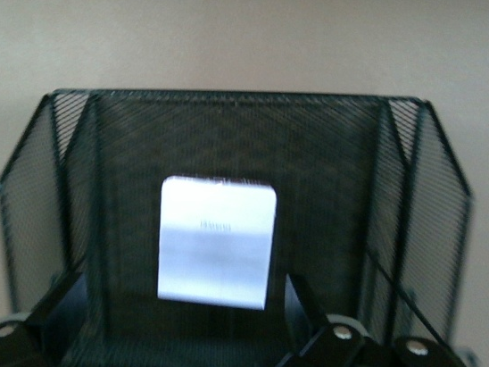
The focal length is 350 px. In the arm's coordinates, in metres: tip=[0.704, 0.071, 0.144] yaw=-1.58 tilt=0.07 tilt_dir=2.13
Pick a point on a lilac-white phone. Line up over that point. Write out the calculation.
Lilac-white phone: pixel (216, 241)
Spot straight below the gripper: (200, 233)
Gap right in the image ≈ 0.010 m
Gap up in the image ≈ -0.006 m
Image right, in the arm's axes = (cos(yaw), sin(yaw)) = (cos(-1.58), sin(-1.58)) = (-0.009, -1.000)
Image up, in the arm's axes = (-sin(yaw), cos(yaw)) = (1.000, -0.009)
Move = gap right * image right + gap up * image up = 0.010 * (-0.009, -1.000) + (-0.006) * (1.000, -0.009) = (-0.006, -0.010) m
Goal = tip + move = (0.704, 0.071) + (-0.006, -0.010) = (0.698, 0.061) m
Length of the move = sqrt((-0.006)^2 + (-0.010)^2) = 0.012 m
Lined up to begin with (within 0.02 m)? 0.012 < 0.02, so yes
